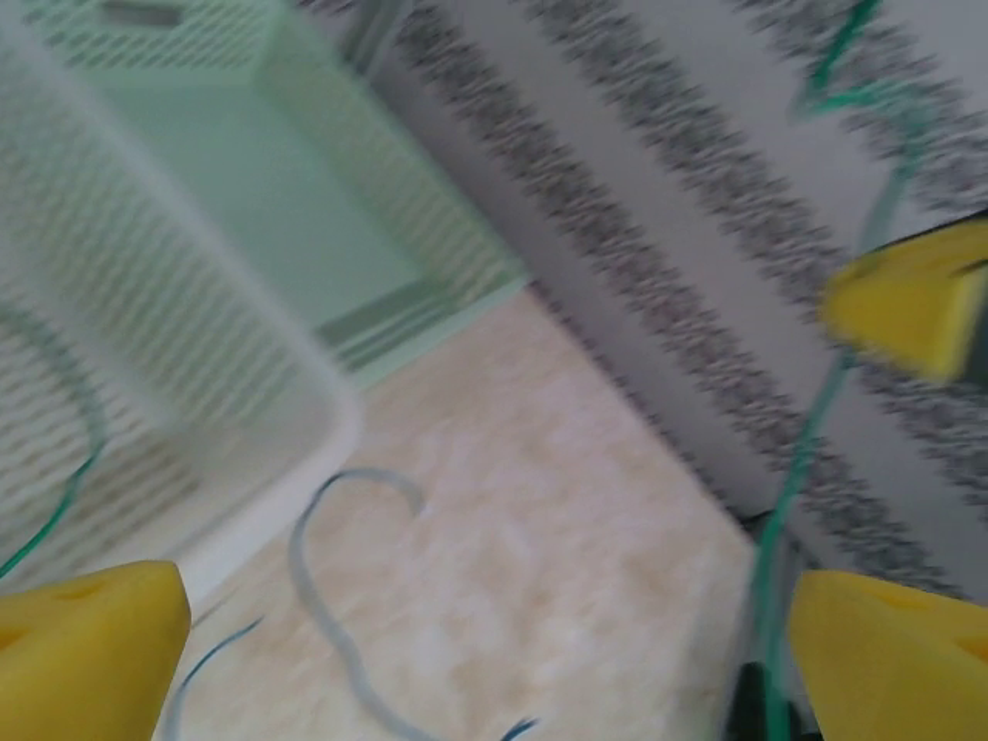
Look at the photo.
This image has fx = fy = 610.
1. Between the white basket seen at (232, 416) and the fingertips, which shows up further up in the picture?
the white basket seen at (232, 416)
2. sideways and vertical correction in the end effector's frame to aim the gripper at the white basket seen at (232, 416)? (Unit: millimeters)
left: 139 mm, then down: 93 mm
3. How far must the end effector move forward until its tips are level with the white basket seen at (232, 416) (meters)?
0.22 m
